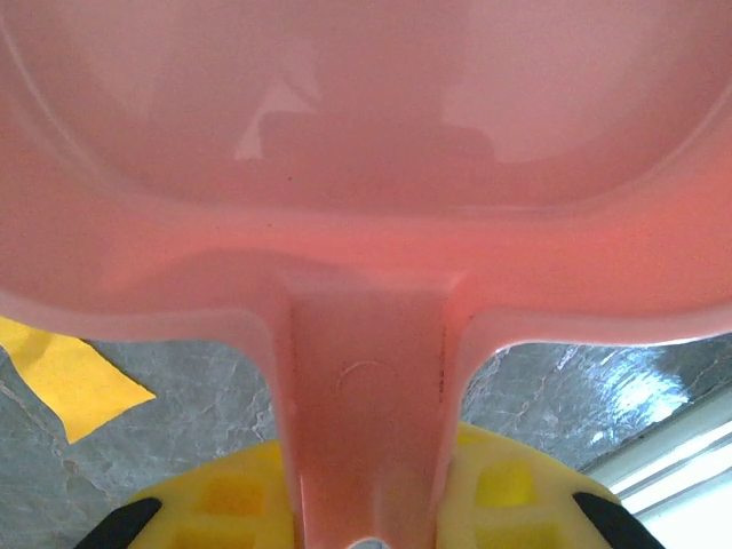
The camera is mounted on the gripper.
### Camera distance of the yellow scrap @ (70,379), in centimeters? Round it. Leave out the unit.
15

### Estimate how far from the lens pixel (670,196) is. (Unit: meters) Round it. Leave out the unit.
0.07

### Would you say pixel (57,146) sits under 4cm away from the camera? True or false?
False

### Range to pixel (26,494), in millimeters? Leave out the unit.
194

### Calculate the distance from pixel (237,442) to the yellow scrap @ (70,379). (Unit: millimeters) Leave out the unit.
64

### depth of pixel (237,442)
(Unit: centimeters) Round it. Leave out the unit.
18

